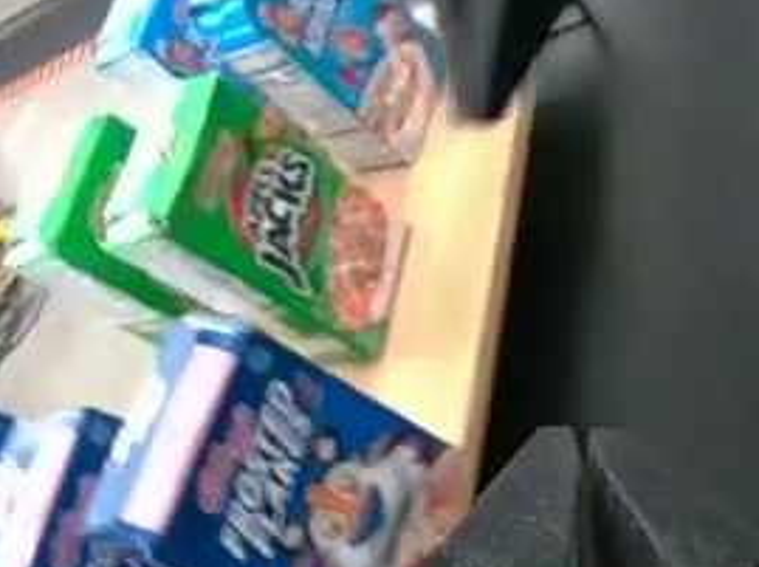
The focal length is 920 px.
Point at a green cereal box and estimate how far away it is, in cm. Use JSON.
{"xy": [244, 218], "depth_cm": 36.2}
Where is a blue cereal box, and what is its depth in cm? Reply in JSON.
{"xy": [311, 35], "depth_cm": 41.0}
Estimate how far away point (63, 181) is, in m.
0.388
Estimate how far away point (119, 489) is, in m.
0.260
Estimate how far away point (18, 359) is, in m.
2.544
